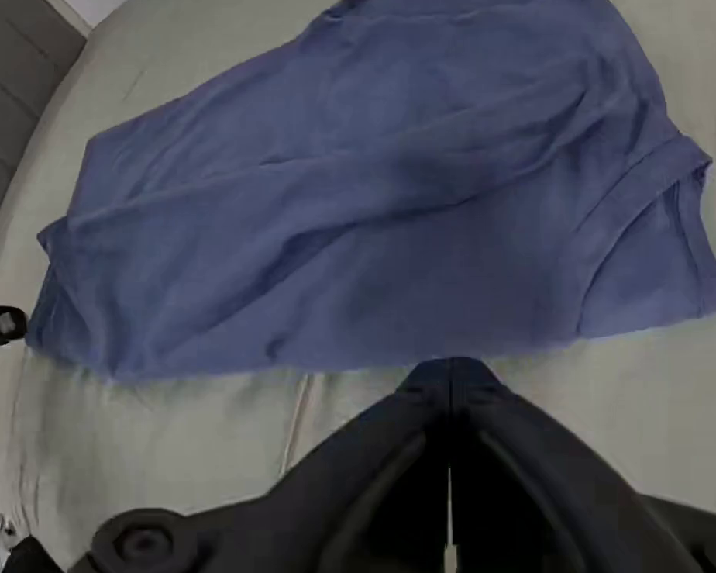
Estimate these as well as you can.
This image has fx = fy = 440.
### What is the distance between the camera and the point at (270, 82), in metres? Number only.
0.364

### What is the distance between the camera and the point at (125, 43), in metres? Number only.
0.721

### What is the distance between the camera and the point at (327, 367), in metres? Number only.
0.251

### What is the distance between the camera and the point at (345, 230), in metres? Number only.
0.270

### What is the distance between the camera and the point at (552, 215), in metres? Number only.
0.206

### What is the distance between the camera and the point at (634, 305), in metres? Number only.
0.179

